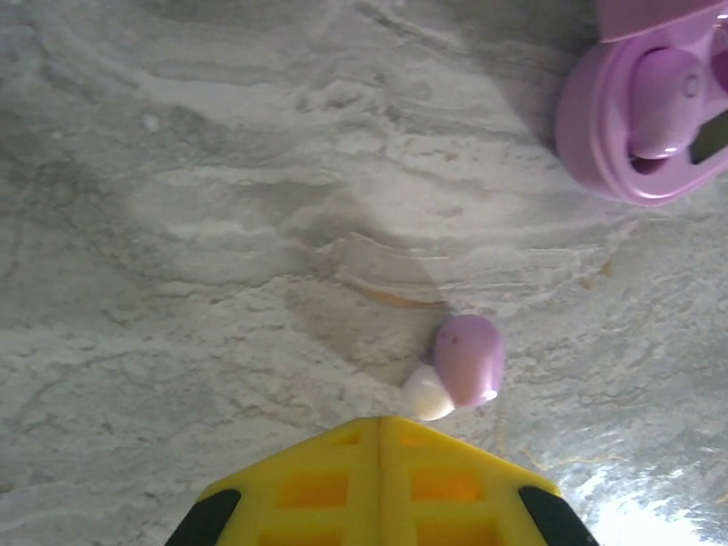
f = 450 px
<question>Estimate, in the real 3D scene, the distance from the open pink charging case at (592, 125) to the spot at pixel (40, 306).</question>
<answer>11.1 cm.</answer>
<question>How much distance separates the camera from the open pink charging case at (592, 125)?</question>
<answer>9.1 cm.</answer>
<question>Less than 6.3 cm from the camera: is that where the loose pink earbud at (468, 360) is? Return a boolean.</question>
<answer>False</answer>
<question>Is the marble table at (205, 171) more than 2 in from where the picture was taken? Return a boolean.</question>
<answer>True</answer>
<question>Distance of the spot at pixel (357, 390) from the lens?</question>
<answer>10.4 cm.</answer>
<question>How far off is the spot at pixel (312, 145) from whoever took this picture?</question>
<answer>8.9 cm.</answer>
